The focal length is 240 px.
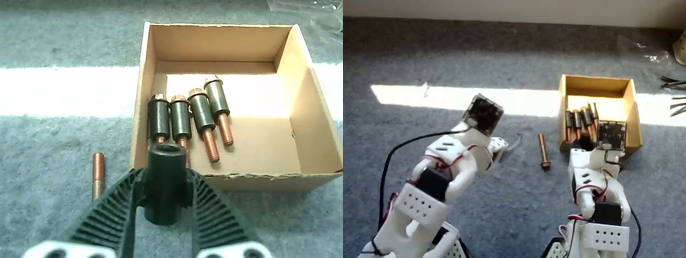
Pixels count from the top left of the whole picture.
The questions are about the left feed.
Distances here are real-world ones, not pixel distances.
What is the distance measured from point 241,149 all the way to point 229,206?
0.449ft

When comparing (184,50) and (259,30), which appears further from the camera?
(184,50)

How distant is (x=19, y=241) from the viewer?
0.18m

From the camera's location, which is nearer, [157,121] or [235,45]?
[157,121]

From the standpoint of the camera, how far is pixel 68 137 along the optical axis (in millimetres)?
229

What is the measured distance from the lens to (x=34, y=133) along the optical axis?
230 millimetres

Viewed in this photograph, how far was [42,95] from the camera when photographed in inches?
9.99

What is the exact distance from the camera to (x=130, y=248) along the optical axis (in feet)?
0.29

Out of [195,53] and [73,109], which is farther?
[195,53]

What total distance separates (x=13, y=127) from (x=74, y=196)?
0.321ft

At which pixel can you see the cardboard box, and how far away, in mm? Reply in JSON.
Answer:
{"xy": [214, 43], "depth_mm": 258}

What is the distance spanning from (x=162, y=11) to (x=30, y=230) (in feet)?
0.96

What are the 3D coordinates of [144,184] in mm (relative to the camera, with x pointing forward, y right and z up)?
(118, -16, -27)

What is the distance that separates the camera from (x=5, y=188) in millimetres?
203

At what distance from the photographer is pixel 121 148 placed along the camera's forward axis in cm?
22.5

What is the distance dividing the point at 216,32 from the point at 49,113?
186mm

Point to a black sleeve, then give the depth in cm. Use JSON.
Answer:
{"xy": [164, 161], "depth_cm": 11.2}

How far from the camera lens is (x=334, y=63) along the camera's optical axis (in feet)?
0.94

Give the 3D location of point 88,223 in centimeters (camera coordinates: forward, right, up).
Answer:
(8.5, -3.1, -3.3)
